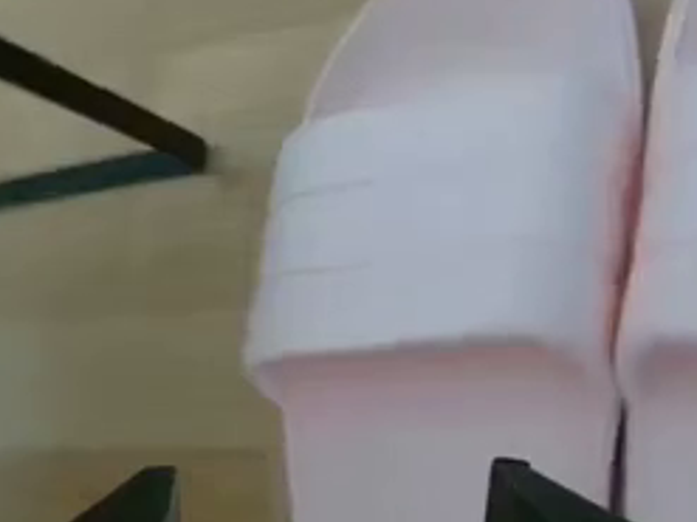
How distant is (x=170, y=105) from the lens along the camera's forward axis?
31.9 cm

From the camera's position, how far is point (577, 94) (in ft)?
0.723

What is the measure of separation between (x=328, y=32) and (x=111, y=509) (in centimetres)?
23.2

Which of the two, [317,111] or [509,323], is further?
[317,111]

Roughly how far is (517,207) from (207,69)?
145mm

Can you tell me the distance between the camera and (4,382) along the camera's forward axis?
13.05 inches

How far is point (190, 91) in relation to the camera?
1.037ft

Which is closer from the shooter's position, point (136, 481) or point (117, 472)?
point (136, 481)

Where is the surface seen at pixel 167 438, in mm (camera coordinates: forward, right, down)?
(300, -61, 60)

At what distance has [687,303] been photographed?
19.3cm

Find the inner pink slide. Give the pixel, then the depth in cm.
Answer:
[444, 317], 20.9 cm

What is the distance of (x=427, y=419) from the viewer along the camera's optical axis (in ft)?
0.806

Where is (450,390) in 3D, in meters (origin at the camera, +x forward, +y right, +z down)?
(0.238, 0.025, 0.034)

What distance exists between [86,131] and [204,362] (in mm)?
101

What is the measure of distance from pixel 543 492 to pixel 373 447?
0.160m

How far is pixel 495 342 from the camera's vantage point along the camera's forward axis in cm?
20.8

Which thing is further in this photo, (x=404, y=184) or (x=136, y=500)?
(x=404, y=184)

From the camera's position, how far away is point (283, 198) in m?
0.240
